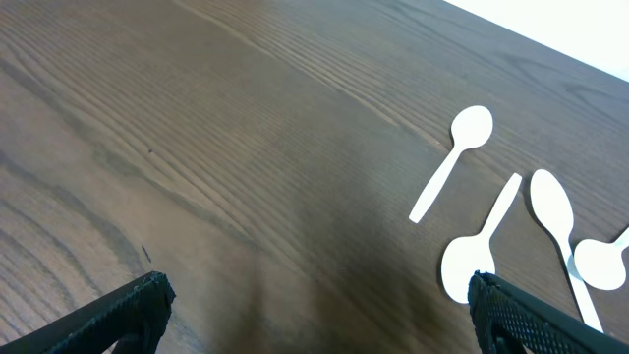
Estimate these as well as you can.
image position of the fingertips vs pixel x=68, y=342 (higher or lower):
Higher.
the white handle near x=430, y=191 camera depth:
274 millimeters.
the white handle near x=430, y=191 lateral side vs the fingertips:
Right.
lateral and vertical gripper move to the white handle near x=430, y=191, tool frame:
Right 98 millimeters; down 59 millimeters.
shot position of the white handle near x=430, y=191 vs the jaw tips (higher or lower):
Higher.
